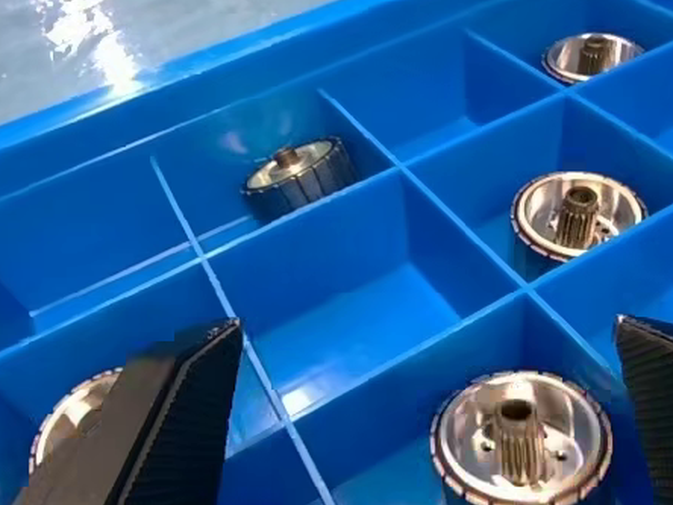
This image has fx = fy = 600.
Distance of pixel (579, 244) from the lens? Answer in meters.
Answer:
0.147 m from the camera.
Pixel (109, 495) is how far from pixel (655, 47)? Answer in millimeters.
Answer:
I'd say 202 mm.
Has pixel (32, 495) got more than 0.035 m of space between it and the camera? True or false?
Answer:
true
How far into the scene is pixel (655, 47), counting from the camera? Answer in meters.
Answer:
Looks like 0.190 m.
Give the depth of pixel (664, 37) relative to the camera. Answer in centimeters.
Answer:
Looks like 18.7 cm.
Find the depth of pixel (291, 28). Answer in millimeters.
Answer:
168 mm, roughly.
